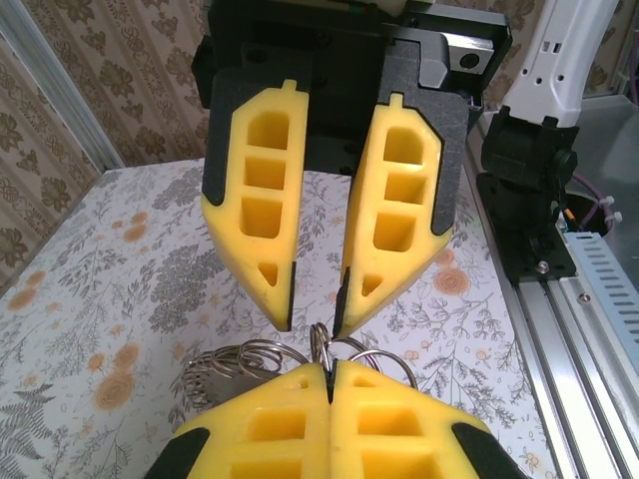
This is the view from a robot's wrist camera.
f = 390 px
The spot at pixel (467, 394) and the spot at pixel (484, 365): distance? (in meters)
approx. 0.035 meters
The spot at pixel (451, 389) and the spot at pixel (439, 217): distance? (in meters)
approx. 0.312 meters
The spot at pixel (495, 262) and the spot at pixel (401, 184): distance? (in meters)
approx. 0.402 meters
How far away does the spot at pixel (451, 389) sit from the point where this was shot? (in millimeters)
approx. 363 millimeters
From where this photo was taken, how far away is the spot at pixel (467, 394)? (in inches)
approx. 14.1 inches
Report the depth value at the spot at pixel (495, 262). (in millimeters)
approx. 461 millimeters
